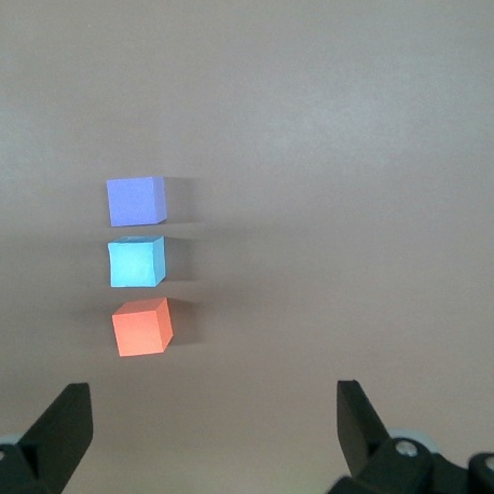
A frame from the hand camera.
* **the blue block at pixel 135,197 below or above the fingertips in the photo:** above
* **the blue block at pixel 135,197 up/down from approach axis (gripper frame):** 6.6 centimetres up
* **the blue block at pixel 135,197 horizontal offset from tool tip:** 12.2 centimetres left
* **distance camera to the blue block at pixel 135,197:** 53.2 centimetres
